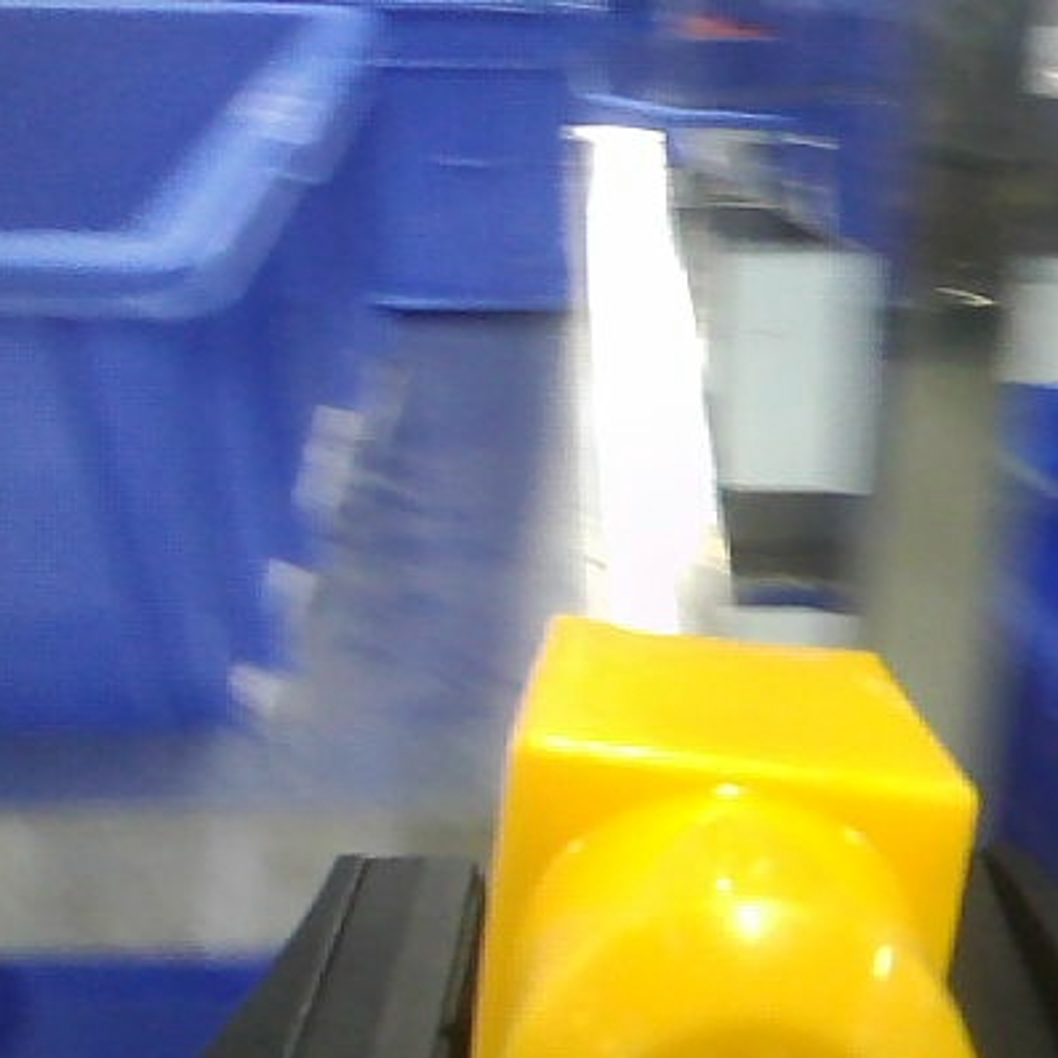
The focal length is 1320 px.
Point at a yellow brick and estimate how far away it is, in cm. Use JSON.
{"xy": [728, 934], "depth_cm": 7.9}
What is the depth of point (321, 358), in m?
0.553
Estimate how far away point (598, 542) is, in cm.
54.8
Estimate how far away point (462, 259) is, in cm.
74.3
